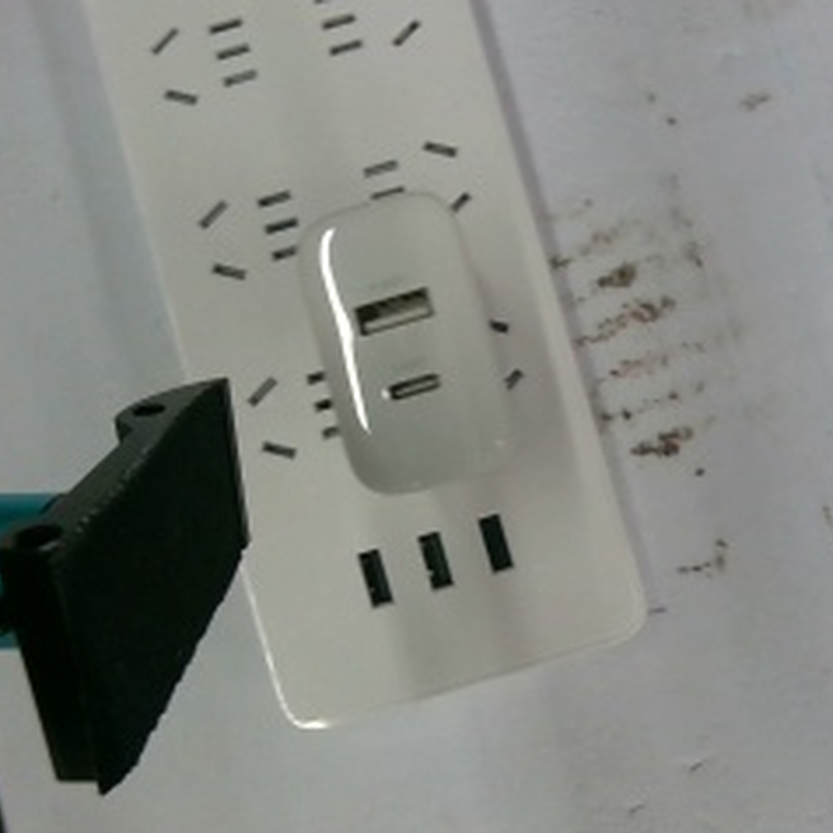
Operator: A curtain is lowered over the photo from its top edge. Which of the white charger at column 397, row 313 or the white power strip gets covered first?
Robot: The white power strip
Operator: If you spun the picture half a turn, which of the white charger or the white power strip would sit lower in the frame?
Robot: The white power strip
